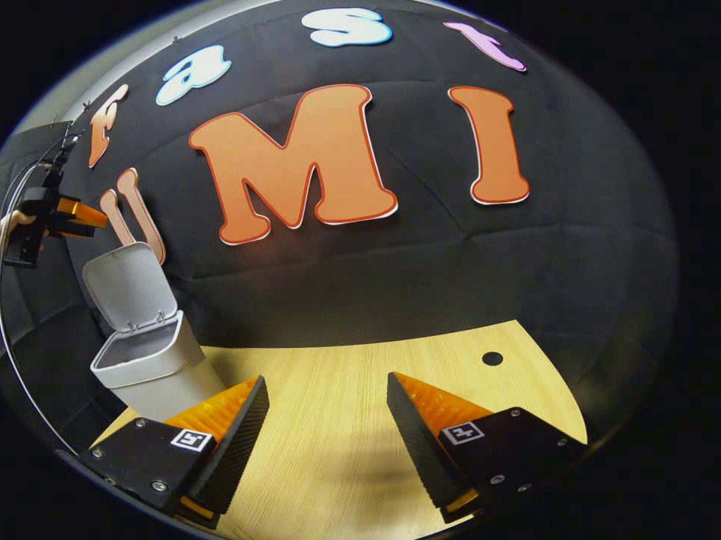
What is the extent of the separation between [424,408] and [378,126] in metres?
0.461

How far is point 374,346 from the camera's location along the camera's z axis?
0.661 m

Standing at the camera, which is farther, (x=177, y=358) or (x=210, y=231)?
(x=210, y=231)

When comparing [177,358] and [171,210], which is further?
[171,210]

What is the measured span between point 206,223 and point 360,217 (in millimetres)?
353

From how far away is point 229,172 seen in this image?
0.407 m

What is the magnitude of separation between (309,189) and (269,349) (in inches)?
22.05

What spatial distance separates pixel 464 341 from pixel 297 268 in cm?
51.1

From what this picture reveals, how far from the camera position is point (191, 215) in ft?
1.492

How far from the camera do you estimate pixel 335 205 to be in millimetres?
452

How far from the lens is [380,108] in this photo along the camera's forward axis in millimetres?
350

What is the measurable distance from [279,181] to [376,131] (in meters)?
0.218

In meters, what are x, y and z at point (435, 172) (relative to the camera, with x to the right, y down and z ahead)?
(0.153, -0.213, 0.419)

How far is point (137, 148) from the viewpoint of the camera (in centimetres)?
33.5

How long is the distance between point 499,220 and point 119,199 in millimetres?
987

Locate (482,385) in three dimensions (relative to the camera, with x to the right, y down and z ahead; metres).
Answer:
(0.305, 0.302, 0.460)

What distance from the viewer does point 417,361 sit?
0.582 metres

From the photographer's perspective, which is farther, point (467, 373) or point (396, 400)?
point (467, 373)

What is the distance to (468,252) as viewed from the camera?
1.668ft

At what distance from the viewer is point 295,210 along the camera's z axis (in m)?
0.459

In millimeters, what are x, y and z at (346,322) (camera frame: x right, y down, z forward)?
(-33, 154, 613)

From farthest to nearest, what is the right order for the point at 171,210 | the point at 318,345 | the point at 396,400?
1. the point at 318,345
2. the point at 171,210
3. the point at 396,400

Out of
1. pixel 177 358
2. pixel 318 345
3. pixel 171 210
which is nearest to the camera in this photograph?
pixel 177 358
